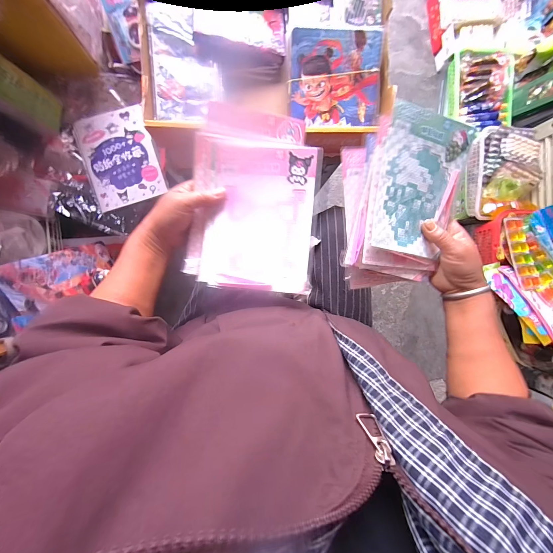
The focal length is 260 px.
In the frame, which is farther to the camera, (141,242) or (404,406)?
(141,242)

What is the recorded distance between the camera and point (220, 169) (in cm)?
33.3

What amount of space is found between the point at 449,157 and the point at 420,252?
0.133m

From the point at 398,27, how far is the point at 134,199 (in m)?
1.125

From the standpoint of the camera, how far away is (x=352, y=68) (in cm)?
40.2

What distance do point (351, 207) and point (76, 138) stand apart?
0.591m

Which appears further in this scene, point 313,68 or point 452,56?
point 452,56

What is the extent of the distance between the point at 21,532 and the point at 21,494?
13 millimetres

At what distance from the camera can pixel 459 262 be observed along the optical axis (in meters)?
0.329

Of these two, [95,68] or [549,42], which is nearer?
[95,68]

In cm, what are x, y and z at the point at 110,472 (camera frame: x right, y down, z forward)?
(-7.9, 9.3, 12.1)

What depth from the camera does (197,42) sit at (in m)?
0.388

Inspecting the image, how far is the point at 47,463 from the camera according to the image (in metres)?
0.115

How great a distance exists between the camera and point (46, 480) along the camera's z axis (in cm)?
11.0

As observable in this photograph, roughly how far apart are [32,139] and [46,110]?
63mm

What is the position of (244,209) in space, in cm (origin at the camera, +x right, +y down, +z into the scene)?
(-4.2, -8.9, 34.0)

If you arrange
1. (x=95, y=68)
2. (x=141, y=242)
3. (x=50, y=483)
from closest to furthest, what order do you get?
(x=50, y=483) < (x=141, y=242) < (x=95, y=68)

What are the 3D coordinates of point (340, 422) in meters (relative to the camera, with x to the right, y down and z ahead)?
(0.041, 0.093, 0.164)

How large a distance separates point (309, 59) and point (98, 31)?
42.2cm

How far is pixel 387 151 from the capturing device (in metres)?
0.322

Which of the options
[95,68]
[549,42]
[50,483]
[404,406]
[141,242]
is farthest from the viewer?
[549,42]

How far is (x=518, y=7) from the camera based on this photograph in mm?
826

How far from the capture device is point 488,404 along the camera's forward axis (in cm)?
28.7
